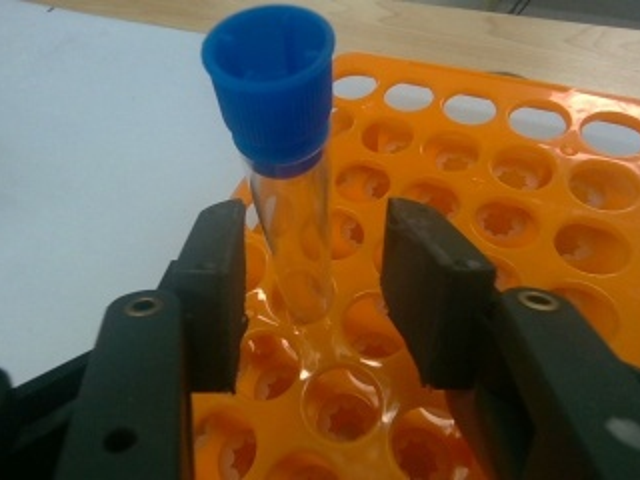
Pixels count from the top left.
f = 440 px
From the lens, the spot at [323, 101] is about 5.3 cm away.
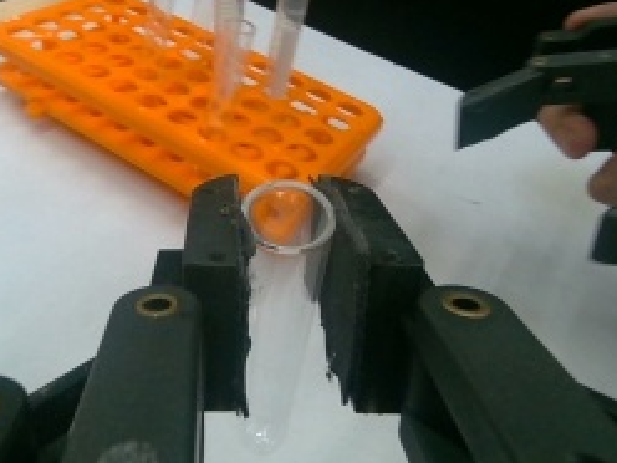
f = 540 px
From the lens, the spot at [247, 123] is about 31.5 cm away.
